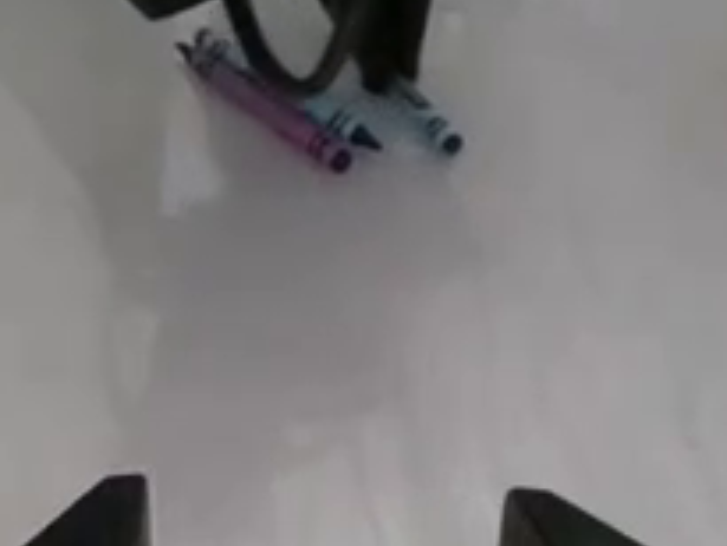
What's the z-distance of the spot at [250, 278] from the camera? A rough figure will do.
It's about 38cm away.

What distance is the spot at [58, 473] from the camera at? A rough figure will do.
31cm, roughly.

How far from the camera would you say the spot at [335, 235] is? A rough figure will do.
The depth is 40cm.

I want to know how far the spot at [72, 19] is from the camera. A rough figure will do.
The camera is 47cm from the spot at [72, 19].

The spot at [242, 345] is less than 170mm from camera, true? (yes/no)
No

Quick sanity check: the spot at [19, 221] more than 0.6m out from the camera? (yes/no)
No

